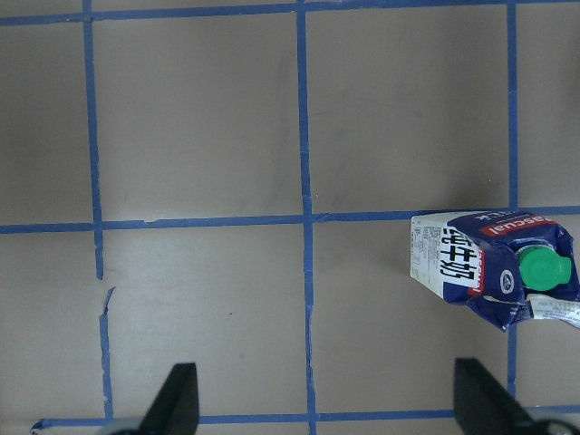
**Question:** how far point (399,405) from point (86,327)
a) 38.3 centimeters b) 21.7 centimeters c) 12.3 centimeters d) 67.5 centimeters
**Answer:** a) 38.3 centimeters

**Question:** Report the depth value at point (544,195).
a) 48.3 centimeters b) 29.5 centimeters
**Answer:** a) 48.3 centimeters

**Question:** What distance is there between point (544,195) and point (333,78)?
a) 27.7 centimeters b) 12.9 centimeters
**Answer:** a) 27.7 centimeters

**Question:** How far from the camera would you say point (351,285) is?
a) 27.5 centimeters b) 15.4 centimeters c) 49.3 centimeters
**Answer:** c) 49.3 centimeters

